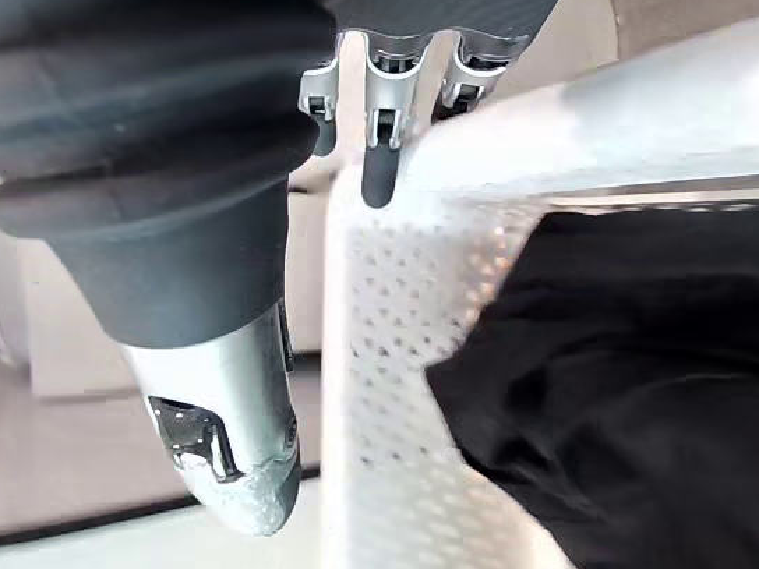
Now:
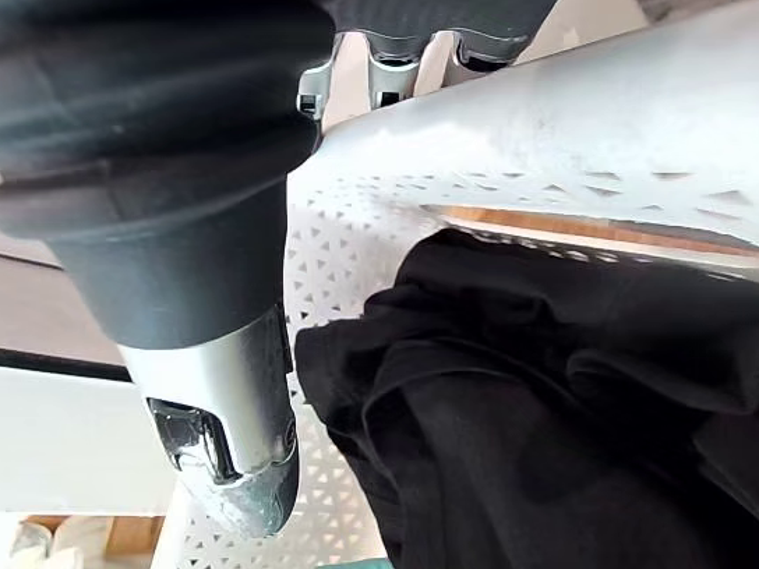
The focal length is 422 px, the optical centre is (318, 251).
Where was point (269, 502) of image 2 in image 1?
on the gripper
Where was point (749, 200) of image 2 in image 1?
out of view
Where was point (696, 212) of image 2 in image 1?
out of view
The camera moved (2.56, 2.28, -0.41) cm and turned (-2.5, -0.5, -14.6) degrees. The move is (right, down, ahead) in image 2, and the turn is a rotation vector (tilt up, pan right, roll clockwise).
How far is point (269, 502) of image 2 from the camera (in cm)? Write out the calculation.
In image 1: it moves with the camera, so can't triangulate
Estimated depth ≈ 8.5 cm
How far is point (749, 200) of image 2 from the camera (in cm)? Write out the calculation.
In image 1: out of view, so can't triangulate
Estimated depth ≈ 6.6 cm
